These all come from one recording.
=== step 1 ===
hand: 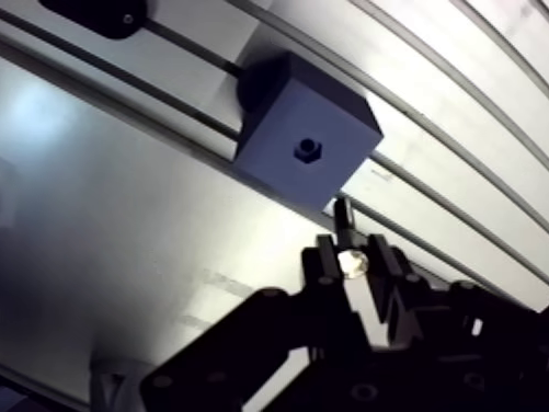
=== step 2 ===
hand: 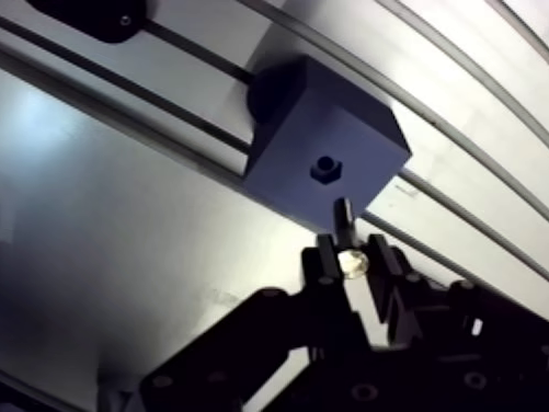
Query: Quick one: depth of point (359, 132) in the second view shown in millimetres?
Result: 231 mm
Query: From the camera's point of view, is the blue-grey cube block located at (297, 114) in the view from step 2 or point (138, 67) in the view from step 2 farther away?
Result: point (138, 67) in the view from step 2
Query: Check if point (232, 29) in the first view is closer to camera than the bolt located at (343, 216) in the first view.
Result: no
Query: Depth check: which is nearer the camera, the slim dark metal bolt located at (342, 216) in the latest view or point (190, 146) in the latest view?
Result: the slim dark metal bolt located at (342, 216) in the latest view
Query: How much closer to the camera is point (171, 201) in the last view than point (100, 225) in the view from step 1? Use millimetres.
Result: 56 mm
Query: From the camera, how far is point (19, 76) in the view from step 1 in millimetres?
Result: 305 mm
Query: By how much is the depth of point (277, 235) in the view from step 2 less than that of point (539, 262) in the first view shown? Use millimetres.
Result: 72 mm
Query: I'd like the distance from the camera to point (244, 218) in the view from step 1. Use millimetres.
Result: 387 mm
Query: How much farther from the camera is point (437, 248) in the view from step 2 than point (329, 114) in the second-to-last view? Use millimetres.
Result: 99 mm
